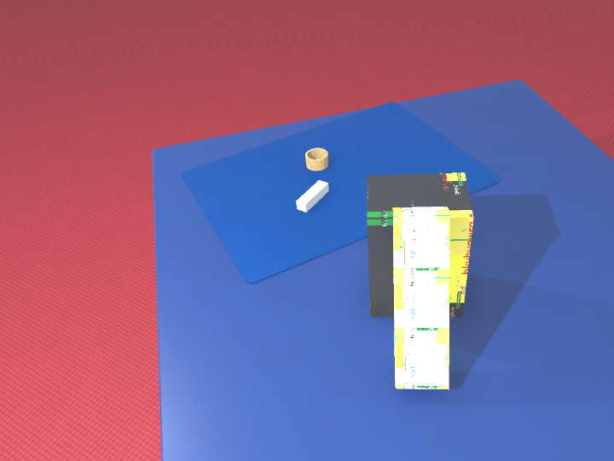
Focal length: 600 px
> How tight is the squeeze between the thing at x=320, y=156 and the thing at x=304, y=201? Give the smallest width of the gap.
2 in
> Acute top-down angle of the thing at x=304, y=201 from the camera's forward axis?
40 degrees
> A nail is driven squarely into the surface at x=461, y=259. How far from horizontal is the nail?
0 degrees
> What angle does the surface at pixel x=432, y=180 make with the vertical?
90 degrees
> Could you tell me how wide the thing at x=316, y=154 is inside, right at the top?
1 in
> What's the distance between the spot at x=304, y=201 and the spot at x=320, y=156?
5 in
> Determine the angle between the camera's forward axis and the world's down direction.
50 degrees
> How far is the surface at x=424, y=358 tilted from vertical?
29 degrees
